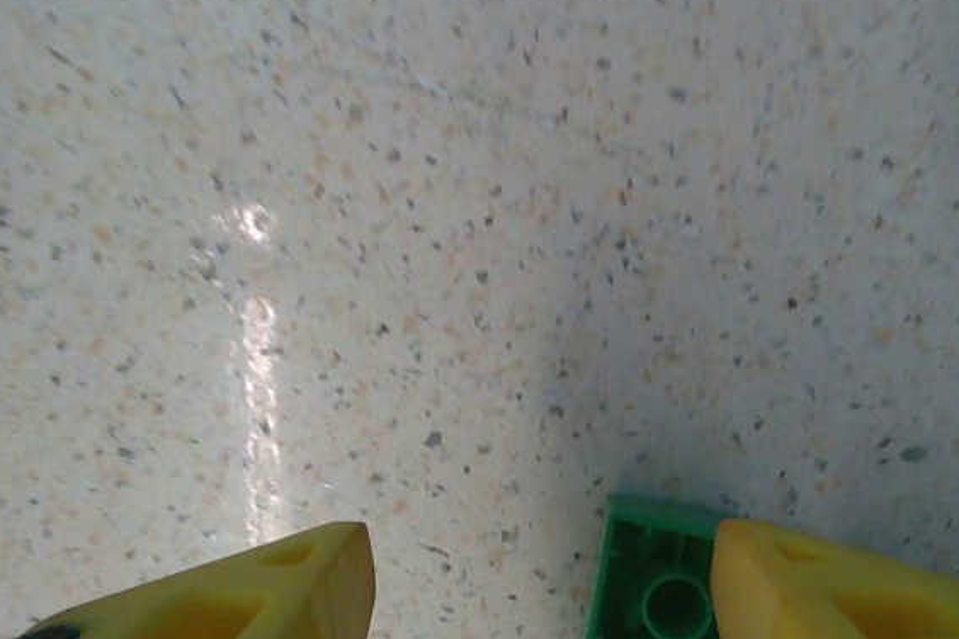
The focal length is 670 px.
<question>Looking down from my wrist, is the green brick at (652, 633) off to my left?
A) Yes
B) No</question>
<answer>B)</answer>
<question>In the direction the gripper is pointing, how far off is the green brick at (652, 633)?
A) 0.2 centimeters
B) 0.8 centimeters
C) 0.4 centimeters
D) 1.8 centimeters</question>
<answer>D)</answer>
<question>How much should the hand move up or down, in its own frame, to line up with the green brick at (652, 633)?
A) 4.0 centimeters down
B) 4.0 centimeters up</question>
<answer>A)</answer>
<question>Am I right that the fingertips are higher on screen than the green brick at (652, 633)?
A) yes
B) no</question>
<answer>A)</answer>
